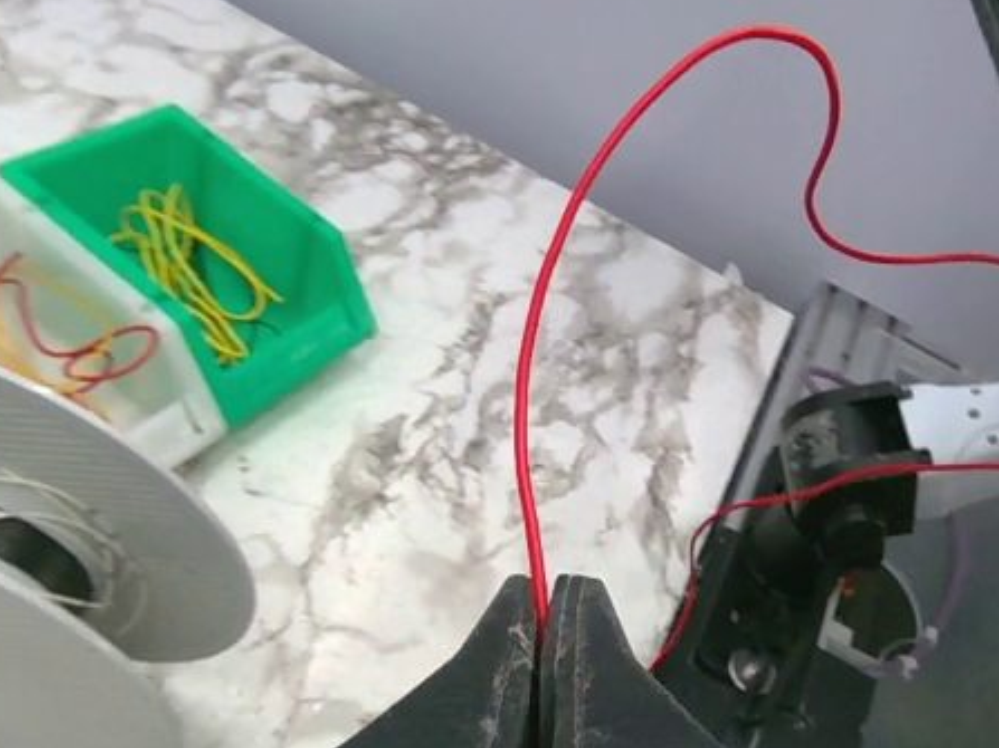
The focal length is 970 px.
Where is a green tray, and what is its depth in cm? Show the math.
Position in the image: (157, 150)
Edge pixels: (104, 130), (319, 369)
Size in the image = √((319 - 104)² + (369 - 130)²) = 321 px
Physical size ≈ 18.6 cm
Depth = focal length · physical size / size in the image = 970 · 18.6 / 321 = 56.2 cm
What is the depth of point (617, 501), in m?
0.633
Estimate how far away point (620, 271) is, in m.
0.771
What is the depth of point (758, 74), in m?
0.736
